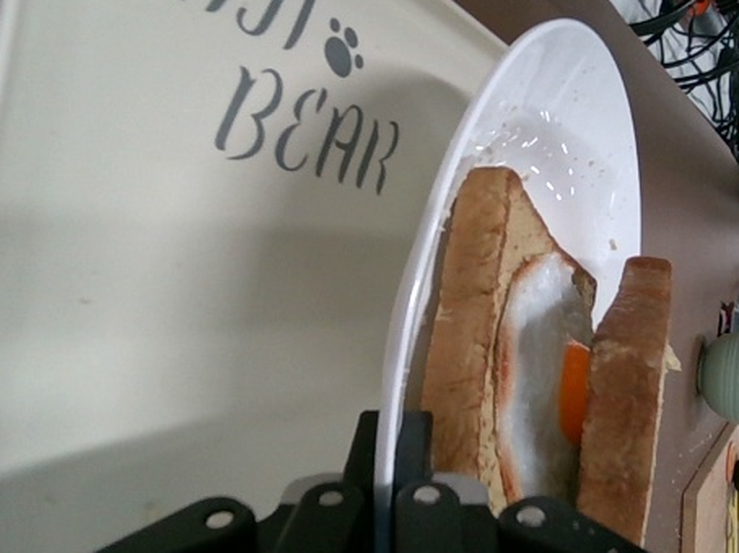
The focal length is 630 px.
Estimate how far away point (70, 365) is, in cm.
15.0
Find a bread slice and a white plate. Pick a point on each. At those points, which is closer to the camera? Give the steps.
Bread slice: at (629, 348), depth: about 17.3 cm
White plate: at (549, 117), depth: about 22.6 cm
Depths: 17.3 < 22.6
Closer to the camera: bread slice
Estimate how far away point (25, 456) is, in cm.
14.2
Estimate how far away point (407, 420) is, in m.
0.153
